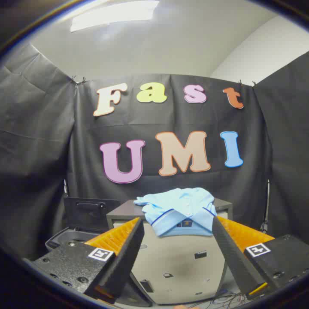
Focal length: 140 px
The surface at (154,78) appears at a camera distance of 974 mm.
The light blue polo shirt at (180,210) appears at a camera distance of 324 mm.
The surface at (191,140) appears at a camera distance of 851 mm.
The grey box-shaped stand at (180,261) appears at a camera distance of 298 mm.
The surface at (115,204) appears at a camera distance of 617 mm.
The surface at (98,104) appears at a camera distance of 928 mm.
